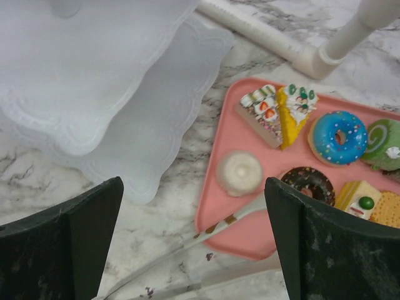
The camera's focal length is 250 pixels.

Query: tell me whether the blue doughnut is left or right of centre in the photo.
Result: Right
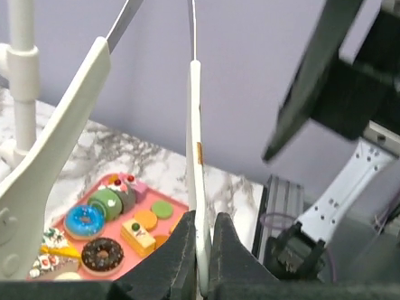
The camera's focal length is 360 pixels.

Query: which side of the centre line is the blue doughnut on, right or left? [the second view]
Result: Left
